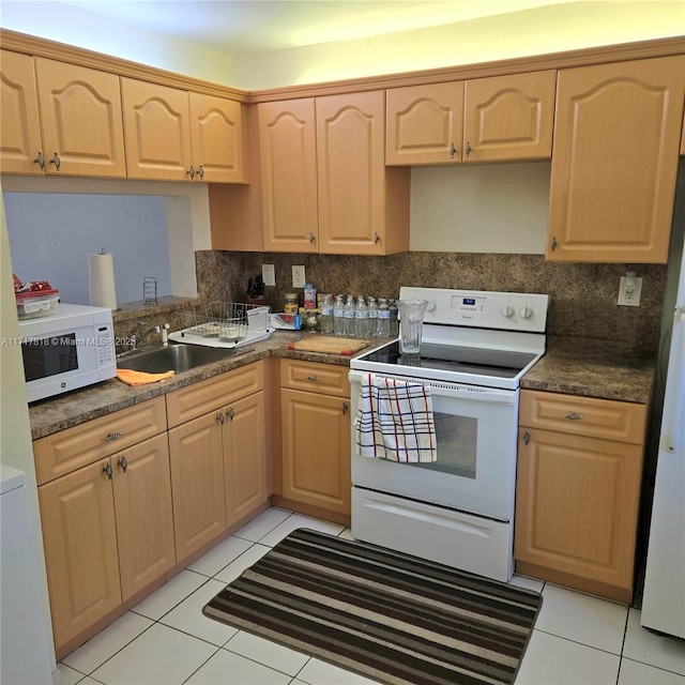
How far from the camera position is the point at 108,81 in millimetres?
2389

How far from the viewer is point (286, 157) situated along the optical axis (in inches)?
120

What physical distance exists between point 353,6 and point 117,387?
6.13ft

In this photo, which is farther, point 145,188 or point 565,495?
point 145,188

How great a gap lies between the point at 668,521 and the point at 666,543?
78 millimetres

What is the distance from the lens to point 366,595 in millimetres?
2432

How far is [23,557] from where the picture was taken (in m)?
1.41

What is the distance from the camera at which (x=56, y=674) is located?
6.44ft

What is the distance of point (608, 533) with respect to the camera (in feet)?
7.52

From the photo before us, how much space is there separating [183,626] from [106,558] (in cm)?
40

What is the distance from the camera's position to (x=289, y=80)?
3264mm

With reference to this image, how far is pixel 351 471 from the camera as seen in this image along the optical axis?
2768mm

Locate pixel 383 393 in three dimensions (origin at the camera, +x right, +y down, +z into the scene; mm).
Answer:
(172, 212, 2496)

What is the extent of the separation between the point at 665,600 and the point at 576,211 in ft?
4.85

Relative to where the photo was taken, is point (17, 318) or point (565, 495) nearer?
point (17, 318)

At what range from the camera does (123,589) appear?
7.36 feet

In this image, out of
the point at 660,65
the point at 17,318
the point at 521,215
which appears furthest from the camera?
the point at 521,215

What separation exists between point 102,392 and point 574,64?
220 centimetres

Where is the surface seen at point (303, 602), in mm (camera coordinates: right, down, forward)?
(-156, 1036, 2393)

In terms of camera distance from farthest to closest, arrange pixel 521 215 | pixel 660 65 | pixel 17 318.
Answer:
pixel 521 215 > pixel 660 65 > pixel 17 318

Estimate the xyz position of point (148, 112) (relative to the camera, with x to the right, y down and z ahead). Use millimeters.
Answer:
(-834, -985, 2572)

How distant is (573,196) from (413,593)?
1.73m

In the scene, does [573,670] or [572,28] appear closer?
[573,670]
